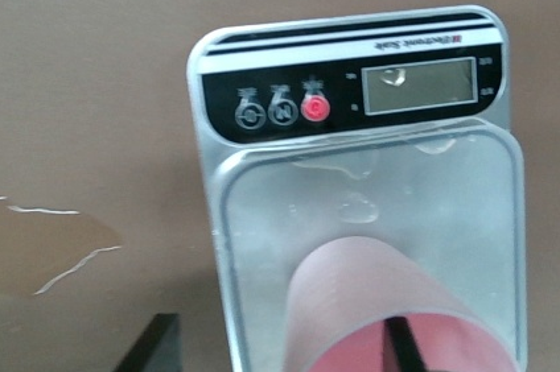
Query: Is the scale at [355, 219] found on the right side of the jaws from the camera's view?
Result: yep
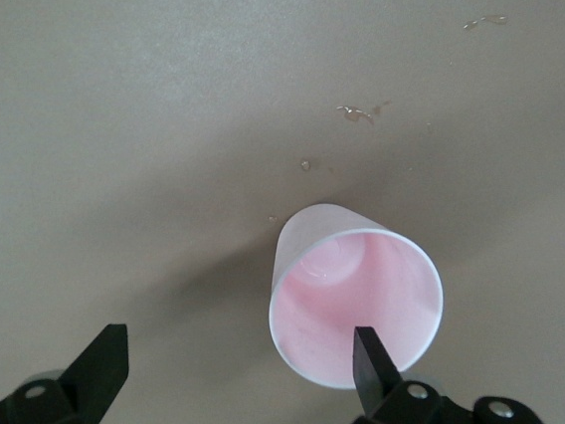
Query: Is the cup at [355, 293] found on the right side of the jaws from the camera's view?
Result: yep
